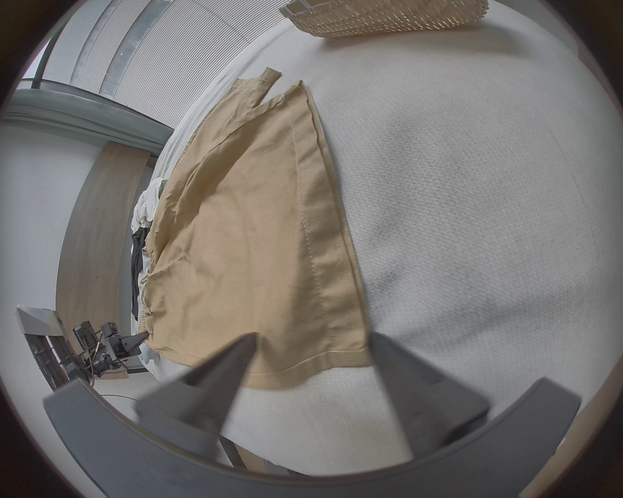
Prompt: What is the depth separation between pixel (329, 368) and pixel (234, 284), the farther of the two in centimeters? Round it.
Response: approx. 6 cm

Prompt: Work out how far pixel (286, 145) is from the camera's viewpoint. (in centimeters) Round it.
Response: approx. 13 cm

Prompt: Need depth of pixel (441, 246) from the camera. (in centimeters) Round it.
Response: approx. 6 cm

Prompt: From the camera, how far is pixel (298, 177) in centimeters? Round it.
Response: approx. 11 cm

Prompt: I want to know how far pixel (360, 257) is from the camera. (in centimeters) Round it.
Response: approx. 8 cm

